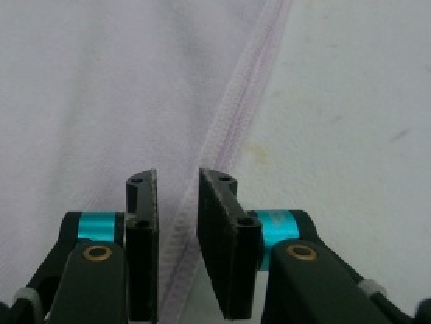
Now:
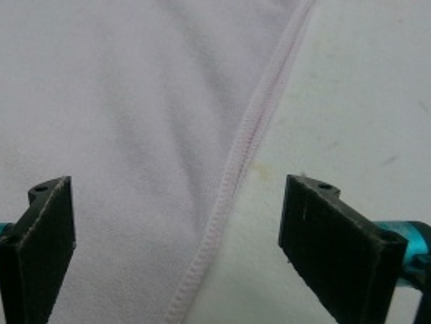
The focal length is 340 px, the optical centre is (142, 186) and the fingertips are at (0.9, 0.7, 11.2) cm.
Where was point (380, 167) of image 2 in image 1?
[390, 143]
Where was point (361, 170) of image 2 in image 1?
[369, 147]
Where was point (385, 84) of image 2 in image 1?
[387, 48]
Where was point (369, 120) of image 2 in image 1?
[374, 89]
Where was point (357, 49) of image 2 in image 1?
[354, 8]
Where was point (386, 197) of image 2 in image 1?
[398, 177]
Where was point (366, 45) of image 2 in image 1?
[364, 4]
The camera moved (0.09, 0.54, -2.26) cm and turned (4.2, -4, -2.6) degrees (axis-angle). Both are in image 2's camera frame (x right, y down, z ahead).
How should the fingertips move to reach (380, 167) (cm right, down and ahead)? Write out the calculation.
Same point in image 1: (390, 143)
Lens distortion: small
With the camera's turn undone = (390, 143) rotated by (-4.2, 4, 2.6) degrees = (428, 179)
Disparity in x = 428 - 380 = 48 px
Pixels from centre = 428 - 142 = 286 px
Depth = (focal length * move right - pixels from centre * move ahead) / disparity = (340 * 0.09 - 286 * (-2.26)) / 48 = (30.6 - (-646.36)) / 48 = 676.96 / 48 = 14.1 cm
Right of the camera = (x - centre x) * depth / focal length = (380 - 142) * 14.1 / 340 = 9.9 cm
Down from the camera = (y - centre y) * depth / focal length = (167 - 186) * 14.1 / 340 = -0.8 cm
Offset = (right, down, depth) - fingertips = (9.9, -0.8, 14.1) - (0.9, 0.7, 11.2) = (9.0, -1.5, 2.9) cm
If I closed now, would that point be between the fingertips? no
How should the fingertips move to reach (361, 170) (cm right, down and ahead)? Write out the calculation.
Same point in image 1: (369, 147)
Lens distortion: small
With the camera's turn undone = (369, 147) rotated by (-4.2, 4, 2.6) degrees = (405, 182)
Disparity in x = 405 - 361 = 44 px
Pixels from centre = 405 - 142 = 263 px
Depth = (focal length * move right - pixels from centre * move ahead) / disparity = (340 * 0.09 - 263 * (-2.26)) / 44 = (30.6 - (-594.38)) / 44 = 624.98 / 44 = 14.2 cm
Right of the camera ~ 9.3 cm
Down from the camera ~ -0.7 cm
Offset = (right, down, depth) - fingertips = (9.3, -0.7, 14.2) - (0.9, 0.7, 11.2) = (8.4, -1.4, 3.0) cm
If I closed now, would that point be between the fingertips? no
